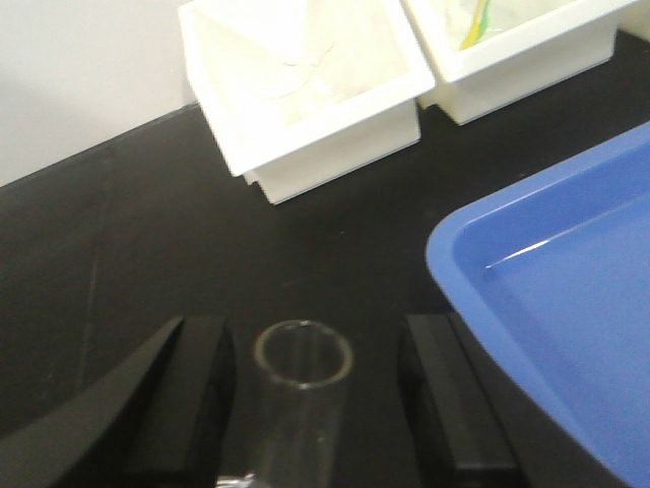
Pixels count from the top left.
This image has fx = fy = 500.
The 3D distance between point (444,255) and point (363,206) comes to 10.6 cm.
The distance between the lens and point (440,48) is 33.0 cm.
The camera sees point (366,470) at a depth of 22.4 cm.
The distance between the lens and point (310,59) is 50.1 cm.
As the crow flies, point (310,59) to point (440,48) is 19.6 cm.
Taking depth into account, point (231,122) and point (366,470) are 22.9 cm apart.
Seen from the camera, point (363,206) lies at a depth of 35.4 cm.
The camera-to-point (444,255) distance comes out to 25.6 cm.
